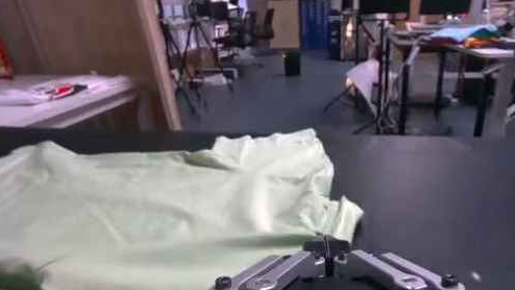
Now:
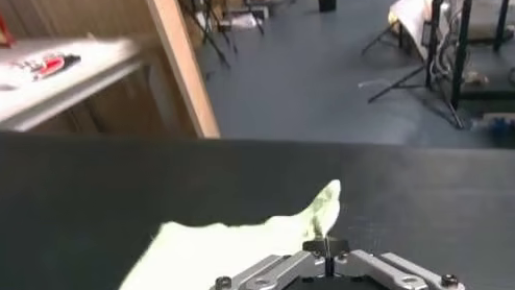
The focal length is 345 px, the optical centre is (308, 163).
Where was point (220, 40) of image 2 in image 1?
[191, 94]
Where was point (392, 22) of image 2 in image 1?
[348, 85]
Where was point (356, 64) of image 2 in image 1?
[316, 119]
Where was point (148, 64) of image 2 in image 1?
[139, 99]
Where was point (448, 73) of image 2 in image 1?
[394, 127]
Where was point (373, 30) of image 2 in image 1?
[333, 92]
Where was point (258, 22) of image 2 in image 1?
[228, 81]
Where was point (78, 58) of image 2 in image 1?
[85, 87]
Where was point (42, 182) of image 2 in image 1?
[84, 151]
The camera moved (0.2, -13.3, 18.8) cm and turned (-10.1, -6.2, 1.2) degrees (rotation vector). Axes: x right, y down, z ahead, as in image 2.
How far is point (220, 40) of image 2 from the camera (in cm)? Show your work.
Same point in image 1: (191, 94)
Lens distortion: small
Without the rotation = (191, 94) rotated by (10.1, 6.2, -1.2) degrees = (224, 33)
Shift in y = 33 - 40 = -7 px, too small to triangulate
Depth by eye ~ 399.4 cm
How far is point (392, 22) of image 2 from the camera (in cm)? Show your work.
Same point in image 1: (348, 85)
Lens distortion: small
Without the rotation = (348, 85) rotated by (10.1, 6.2, -1.2) degrees = (388, 14)
Shift in y = 14 - 22 = -8 px, too small to triangulate
Depth by eye ~ 329.9 cm
